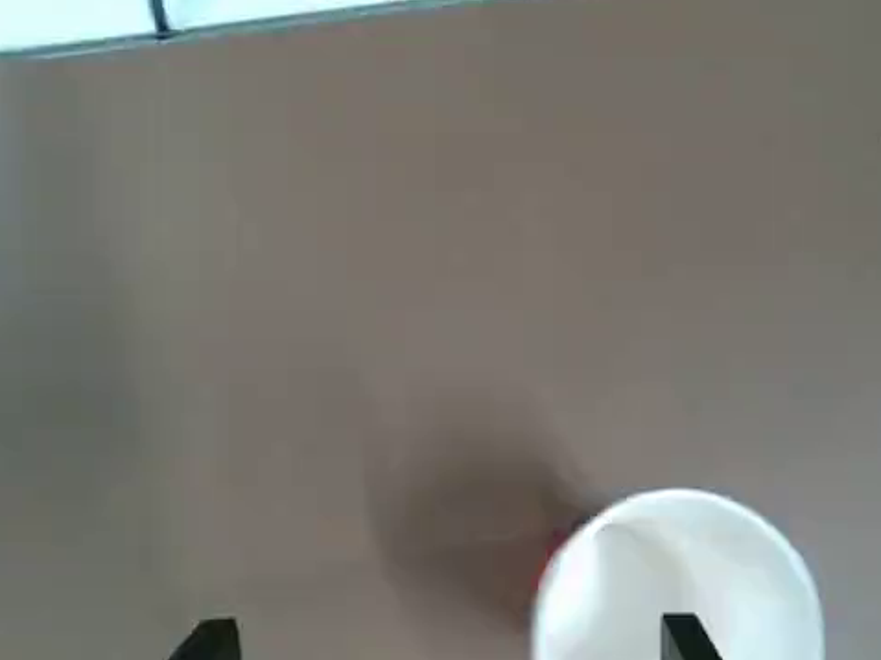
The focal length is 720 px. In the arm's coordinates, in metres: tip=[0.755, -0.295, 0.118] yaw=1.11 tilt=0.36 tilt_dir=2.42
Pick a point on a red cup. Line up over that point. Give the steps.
Red cup: at (614, 600)
Spot straight below the gripper: (447, 589)
Error right in the picture ≈ 0.060 m
Error up in the picture ≈ -0.004 m
Picture right, in the arm's axes = (cos(yaw), sin(yaw)) = (cos(1.11), sin(1.11)) = (0.445, 0.896)
Picture up, in the arm's axes = (-sin(yaw), cos(yaw)) = (-0.896, 0.445)
Move = error right × picture right + error up × picture up = 0.060 × (0.445, 0.896) + (-0.004) × (-0.896, 0.445) = (0.030, 0.052) m
Target = tip + move = (0.755, -0.295) + (0.030, 0.052) = (0.785, -0.243) m
Length of the move = √(0.030² + 0.052²) = 0.060 m
Lined up already (within 0.02 m)? 0.060 ≥ 0.02, so no
